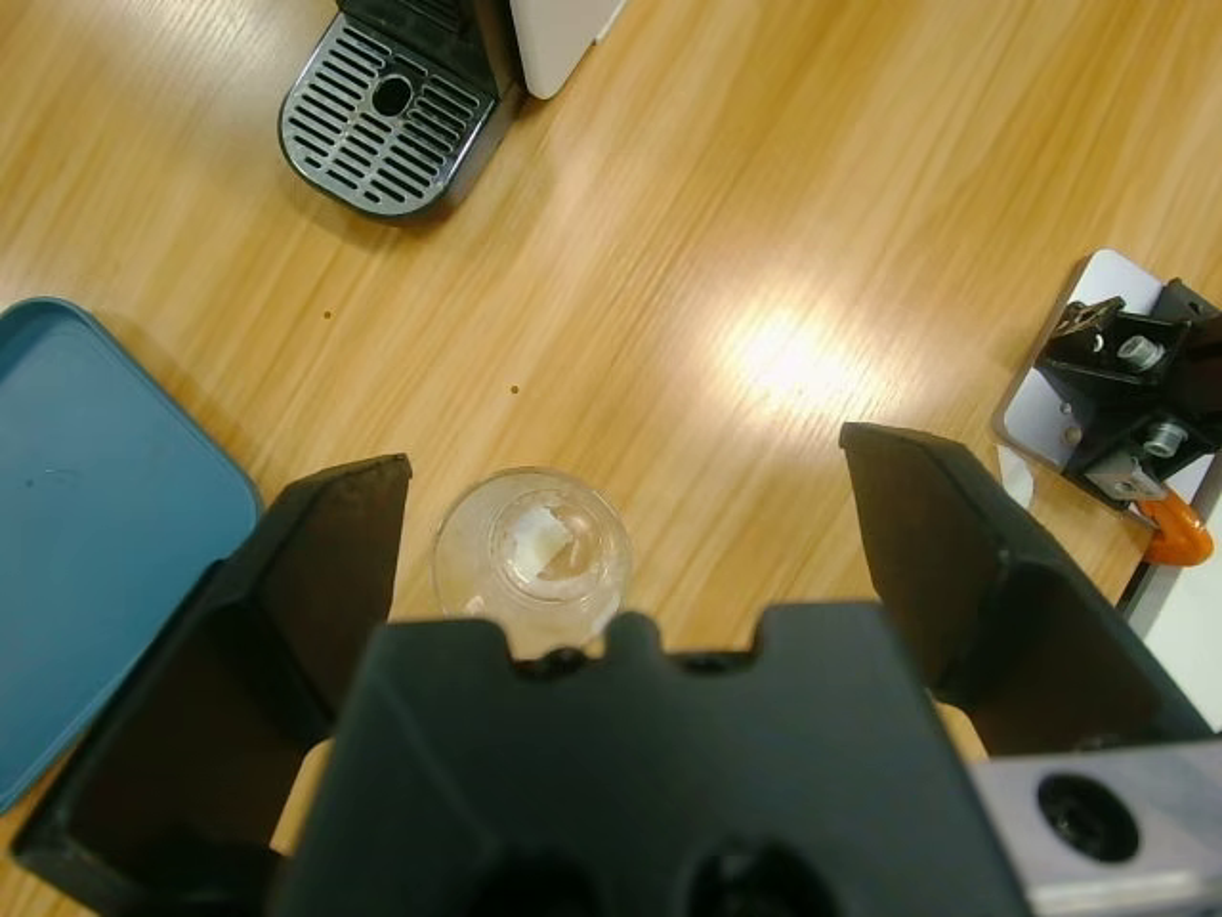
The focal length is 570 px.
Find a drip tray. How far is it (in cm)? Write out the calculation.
Pixel: (379, 125)
Edges: (298, 80), (455, 171)
Span in pixels = sqrt((455 - 298)**2 + (171 - 80)**2) = 181 px
True span ~ 8.2 cm
Distance = focal length * true span / span in pixels = 570 * 8.2 / 181 = 25.8 cm
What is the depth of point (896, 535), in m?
0.101
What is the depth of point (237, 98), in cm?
27.6
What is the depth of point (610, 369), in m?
0.285
